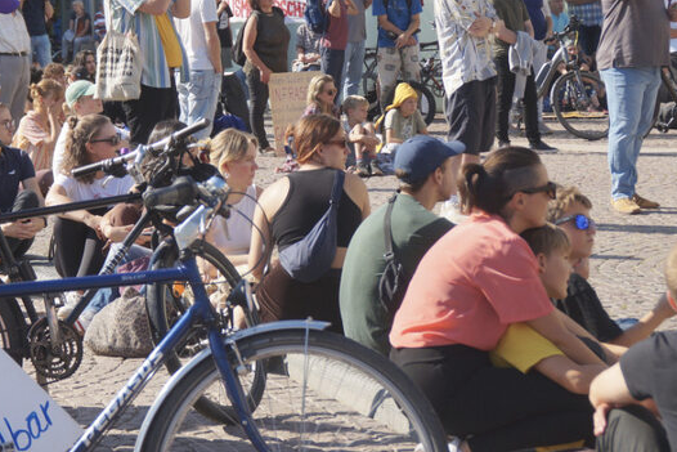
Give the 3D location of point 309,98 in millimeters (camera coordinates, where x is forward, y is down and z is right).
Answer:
(11655, -1031, -234)

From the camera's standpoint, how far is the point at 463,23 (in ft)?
31.7

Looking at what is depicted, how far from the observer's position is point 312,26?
14.9 m

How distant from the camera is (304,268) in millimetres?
5821

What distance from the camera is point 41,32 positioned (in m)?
19.5

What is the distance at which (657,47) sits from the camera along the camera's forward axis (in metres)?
9.88

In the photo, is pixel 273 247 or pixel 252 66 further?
pixel 252 66

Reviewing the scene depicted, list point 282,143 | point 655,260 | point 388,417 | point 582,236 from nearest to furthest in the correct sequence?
point 388,417 → point 582,236 → point 655,260 → point 282,143

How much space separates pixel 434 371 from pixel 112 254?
1.70m

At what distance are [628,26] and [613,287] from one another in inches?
109

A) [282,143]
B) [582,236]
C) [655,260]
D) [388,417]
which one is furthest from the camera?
[282,143]

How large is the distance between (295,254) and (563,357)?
5.74ft

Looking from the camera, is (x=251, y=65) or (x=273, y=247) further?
(x=251, y=65)

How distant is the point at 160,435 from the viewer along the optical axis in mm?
3632

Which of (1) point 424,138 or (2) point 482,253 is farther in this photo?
(1) point 424,138

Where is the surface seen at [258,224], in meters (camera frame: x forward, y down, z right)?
(6.26, -0.01, -0.35)

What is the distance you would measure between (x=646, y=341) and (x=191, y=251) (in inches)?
48.9

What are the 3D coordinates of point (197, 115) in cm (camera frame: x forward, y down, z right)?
(1162, -90, -114)

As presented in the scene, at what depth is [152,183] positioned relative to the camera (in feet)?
15.4

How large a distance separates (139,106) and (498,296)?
5.02m

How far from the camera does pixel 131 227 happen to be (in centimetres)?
632

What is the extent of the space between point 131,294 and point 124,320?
46 cm

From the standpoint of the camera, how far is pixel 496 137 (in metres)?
15.1
